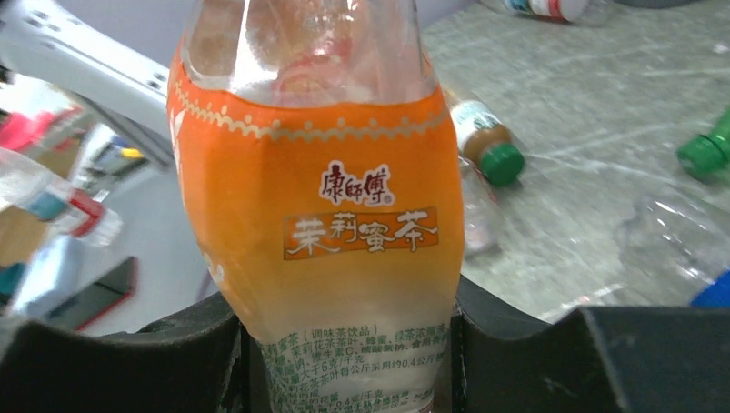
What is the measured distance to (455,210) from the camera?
73mm

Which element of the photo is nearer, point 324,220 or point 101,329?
point 324,220

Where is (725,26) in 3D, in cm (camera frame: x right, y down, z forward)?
(37.1, -18.5, 39.0)

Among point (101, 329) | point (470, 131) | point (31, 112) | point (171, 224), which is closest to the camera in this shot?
point (470, 131)

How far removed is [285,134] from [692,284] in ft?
1.082

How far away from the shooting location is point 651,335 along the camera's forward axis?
0.032 meters

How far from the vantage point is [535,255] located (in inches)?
13.16

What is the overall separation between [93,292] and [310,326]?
2.104 feet

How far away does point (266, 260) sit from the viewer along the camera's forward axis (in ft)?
0.227

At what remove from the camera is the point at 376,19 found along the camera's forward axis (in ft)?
0.218

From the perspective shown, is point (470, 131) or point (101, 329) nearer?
point (470, 131)

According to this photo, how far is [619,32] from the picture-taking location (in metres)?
0.449

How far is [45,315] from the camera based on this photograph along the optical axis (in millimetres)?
592

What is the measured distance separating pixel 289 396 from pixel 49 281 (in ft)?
2.261

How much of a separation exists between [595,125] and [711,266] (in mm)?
169

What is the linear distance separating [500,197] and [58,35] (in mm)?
427

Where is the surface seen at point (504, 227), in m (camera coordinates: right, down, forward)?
(0.130, 0.020, 0.363)

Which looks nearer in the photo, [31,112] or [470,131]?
[470,131]

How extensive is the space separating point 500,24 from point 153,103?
46.6cm

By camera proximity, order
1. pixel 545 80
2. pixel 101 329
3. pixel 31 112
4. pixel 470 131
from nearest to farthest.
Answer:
1. pixel 470 131
2. pixel 545 80
3. pixel 101 329
4. pixel 31 112

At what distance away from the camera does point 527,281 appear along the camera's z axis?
32.4cm

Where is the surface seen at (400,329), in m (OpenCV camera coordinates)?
(0.007, 0.025, 0.079)

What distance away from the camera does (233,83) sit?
0.064m
